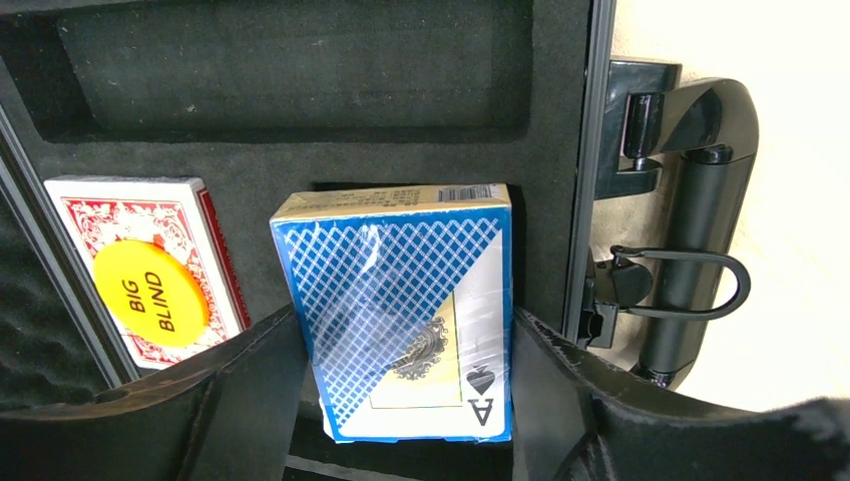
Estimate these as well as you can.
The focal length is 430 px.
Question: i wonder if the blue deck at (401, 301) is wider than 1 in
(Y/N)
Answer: Y.

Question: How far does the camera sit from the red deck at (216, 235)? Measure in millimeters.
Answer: The depth is 152 mm.

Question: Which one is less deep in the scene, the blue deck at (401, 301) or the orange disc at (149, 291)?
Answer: Closer: the blue deck

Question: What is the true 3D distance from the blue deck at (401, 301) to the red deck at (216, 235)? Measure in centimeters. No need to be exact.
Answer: That's roughly 8 cm.

